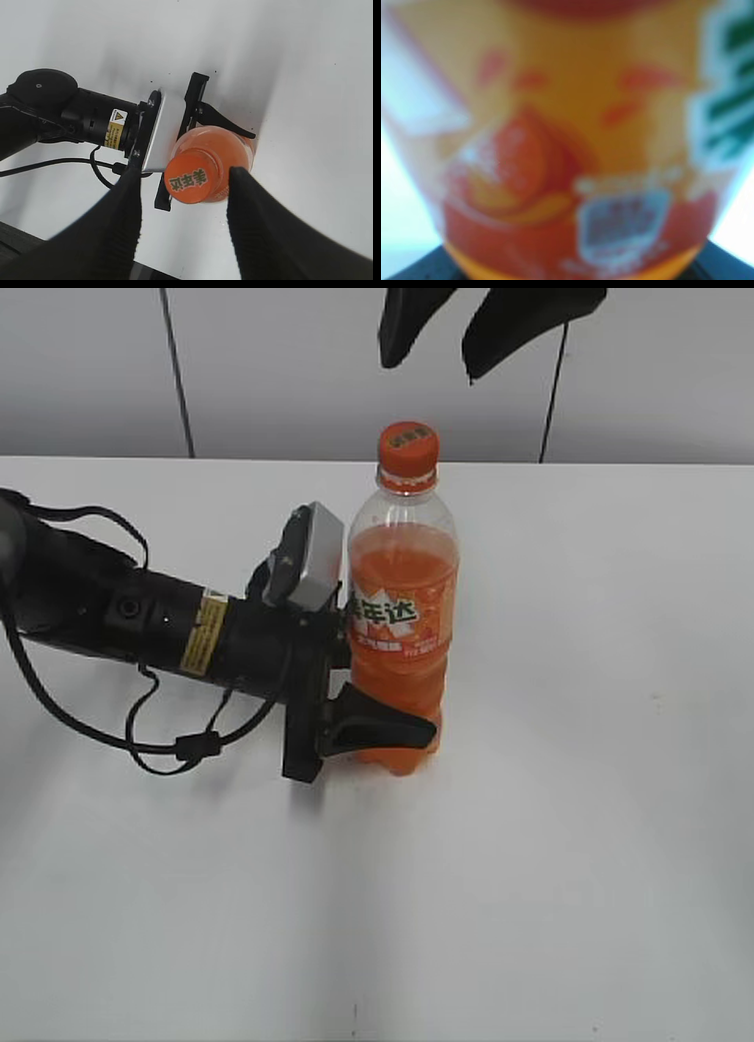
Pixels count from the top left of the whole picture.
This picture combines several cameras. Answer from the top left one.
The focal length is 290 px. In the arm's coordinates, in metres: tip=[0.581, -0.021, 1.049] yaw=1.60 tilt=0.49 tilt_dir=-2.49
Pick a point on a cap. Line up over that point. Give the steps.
Cap: pixel (195, 176)
Where the gripper would land: (201, 176)
Offset right in the image ≈ -0.003 m
Offset up in the image ≈ -0.001 m
Image right, in the arm's axes = (cos(yaw), sin(yaw)) = (cos(1.60), sin(1.60)) = (-0.029, 1.000)
Image up, in the arm's axes = (-sin(yaw), cos(yaw)) = (-1.000, -0.029)
Move = offset right × image right + offset up × image up = -0.003 × (-0.029, 1.000) + (-0.001) × (-1.000, -0.029) = (0.001, -0.003) m
Goal = tip + move = (0.581, -0.021) + (0.001, -0.003) = (0.582, -0.024) m
Distance to move = √(0.001² + (-0.003)²) = 0.003 m
Lined up already (within 0.02 m)? 0.003 < 0.02, so yes
